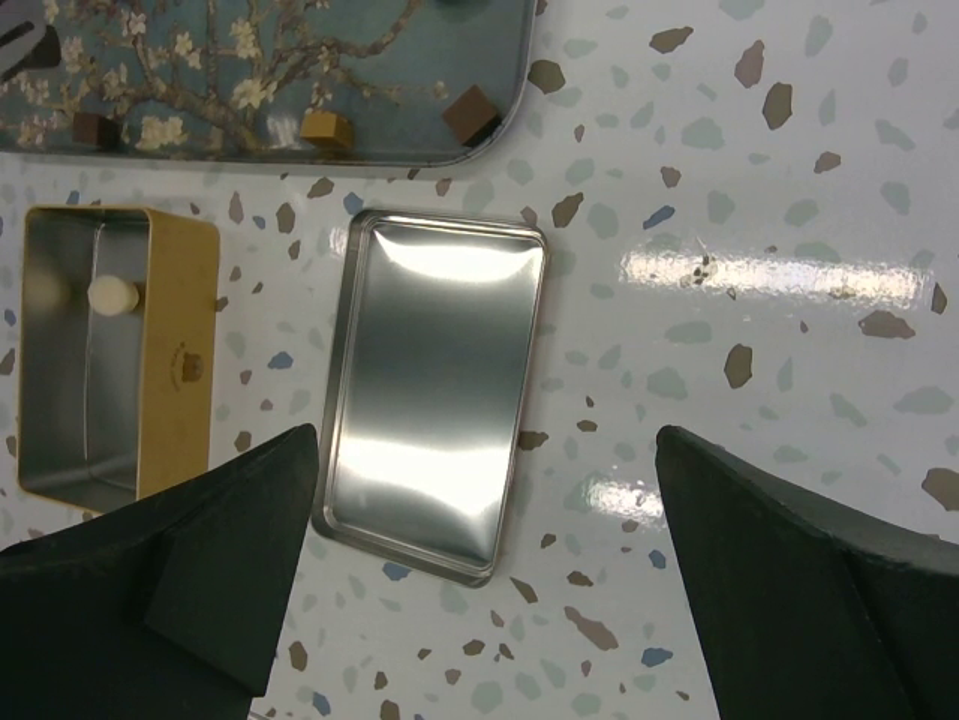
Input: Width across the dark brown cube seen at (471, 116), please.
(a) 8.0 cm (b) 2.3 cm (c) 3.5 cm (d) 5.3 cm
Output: (b) 2.3 cm
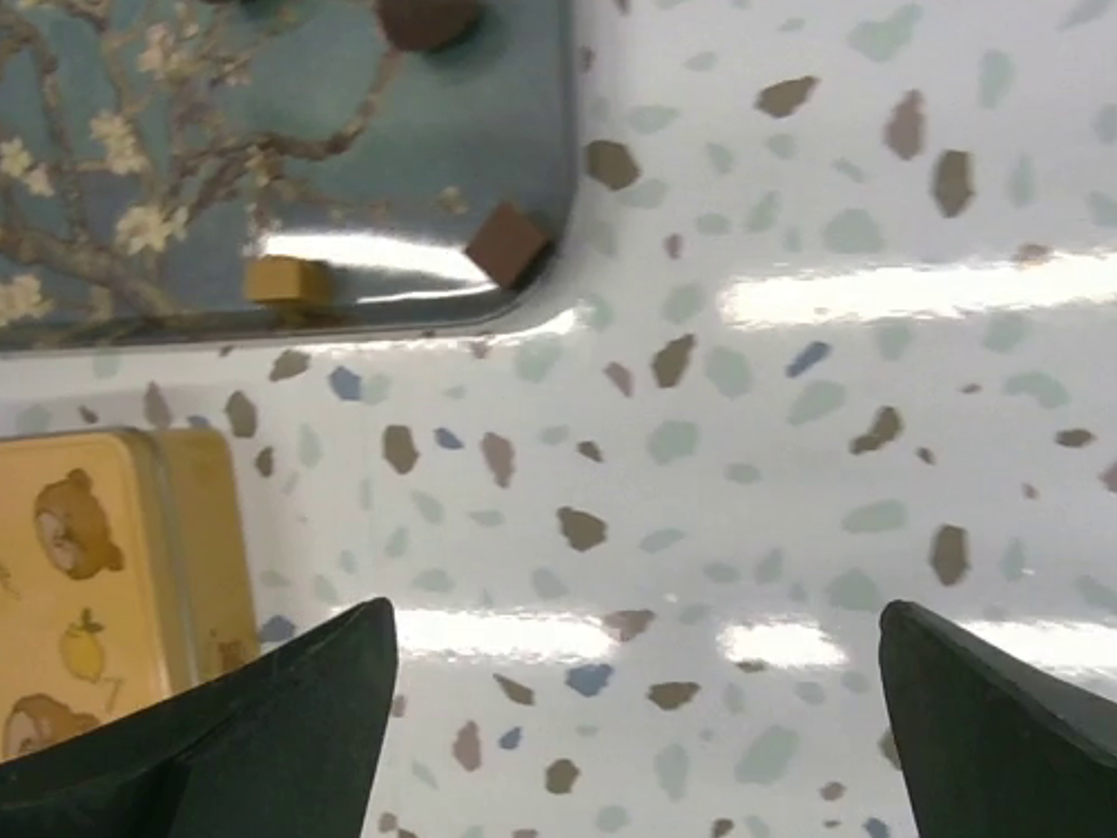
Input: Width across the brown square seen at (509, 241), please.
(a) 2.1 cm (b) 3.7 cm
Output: (a) 2.1 cm
